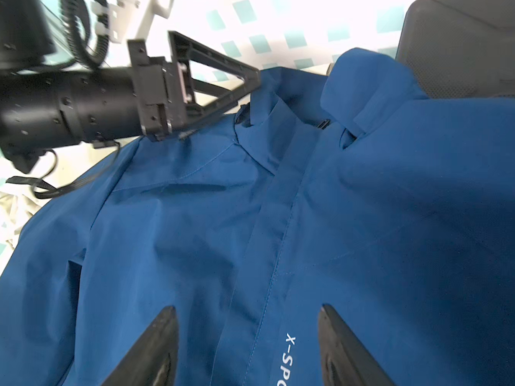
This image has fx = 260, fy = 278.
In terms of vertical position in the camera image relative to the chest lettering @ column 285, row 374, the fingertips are further up.
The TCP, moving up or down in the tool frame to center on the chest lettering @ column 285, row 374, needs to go 4.2 inches down.
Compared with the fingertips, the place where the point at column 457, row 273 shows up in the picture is higher.
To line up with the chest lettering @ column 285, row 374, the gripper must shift right.
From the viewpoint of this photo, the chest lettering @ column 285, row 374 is 7.1 inches away.
